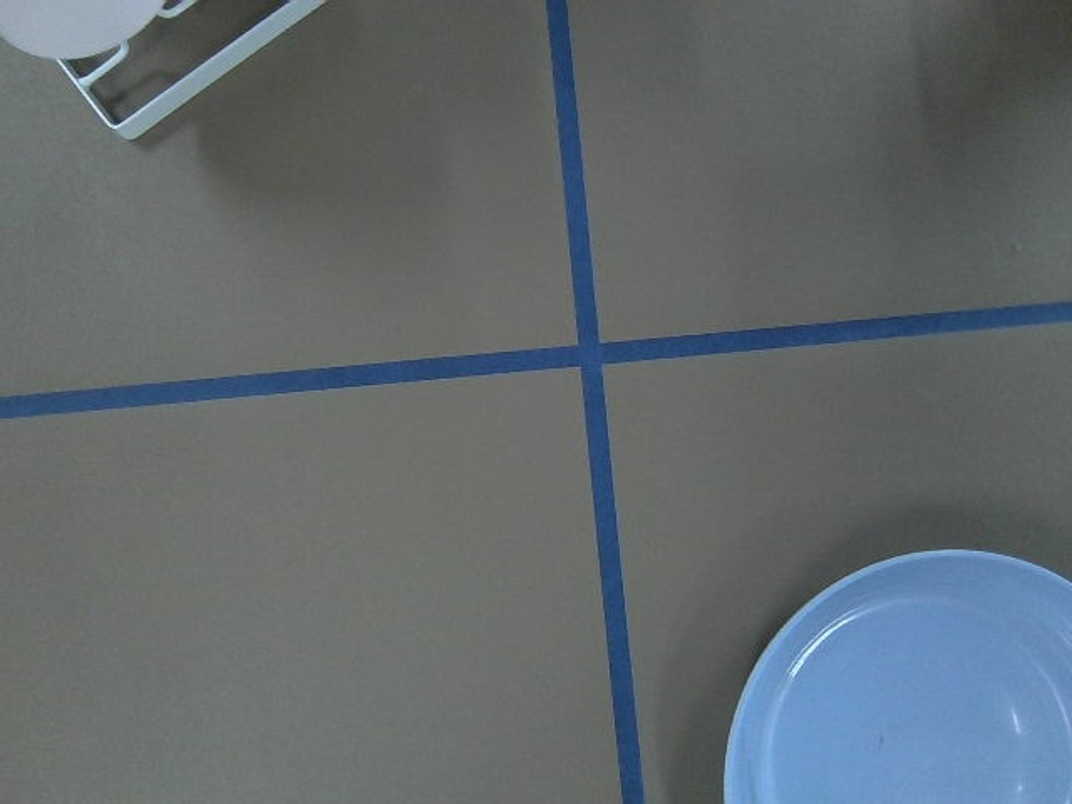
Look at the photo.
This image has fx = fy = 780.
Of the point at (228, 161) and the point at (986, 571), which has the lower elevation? It's the point at (228, 161).
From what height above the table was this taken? It's 359 mm up.
